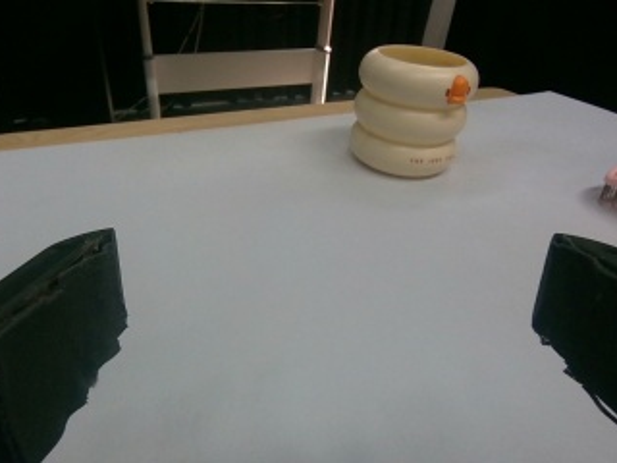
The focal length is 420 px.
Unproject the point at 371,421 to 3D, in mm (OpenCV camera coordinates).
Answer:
(28, 86, 191)

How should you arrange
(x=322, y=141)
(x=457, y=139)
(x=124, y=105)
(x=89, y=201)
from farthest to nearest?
(x=124, y=105) > (x=457, y=139) > (x=322, y=141) > (x=89, y=201)

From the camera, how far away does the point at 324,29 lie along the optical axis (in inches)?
70.21

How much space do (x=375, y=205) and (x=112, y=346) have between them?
287mm

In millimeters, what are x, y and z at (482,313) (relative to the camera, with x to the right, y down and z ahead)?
(104, 49, 255)

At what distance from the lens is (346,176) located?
386 mm

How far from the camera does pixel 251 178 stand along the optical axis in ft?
1.207

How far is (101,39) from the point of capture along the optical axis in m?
1.432

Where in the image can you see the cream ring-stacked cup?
[413, 108]

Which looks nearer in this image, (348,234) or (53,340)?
(53,340)

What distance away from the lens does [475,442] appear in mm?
187

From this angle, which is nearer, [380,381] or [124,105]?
[380,381]

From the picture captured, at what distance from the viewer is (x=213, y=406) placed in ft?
0.620

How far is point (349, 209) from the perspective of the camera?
340 millimetres

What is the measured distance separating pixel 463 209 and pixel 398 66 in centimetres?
13.0

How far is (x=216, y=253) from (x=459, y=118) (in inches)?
9.54

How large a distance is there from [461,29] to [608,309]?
5.534ft

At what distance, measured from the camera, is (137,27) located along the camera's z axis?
1613 millimetres
